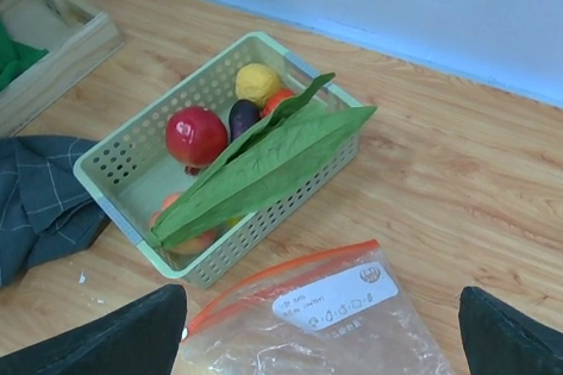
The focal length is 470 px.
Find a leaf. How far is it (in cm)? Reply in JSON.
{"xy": [287, 157], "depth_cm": 49.2}
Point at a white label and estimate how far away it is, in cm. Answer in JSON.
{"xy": [324, 302], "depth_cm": 48.8}
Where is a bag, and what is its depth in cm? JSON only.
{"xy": [326, 352], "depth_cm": 46.8}
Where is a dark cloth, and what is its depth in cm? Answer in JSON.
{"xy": [30, 216], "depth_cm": 56.2}
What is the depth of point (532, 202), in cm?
58.2
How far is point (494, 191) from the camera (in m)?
0.59
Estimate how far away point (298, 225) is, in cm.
58.4
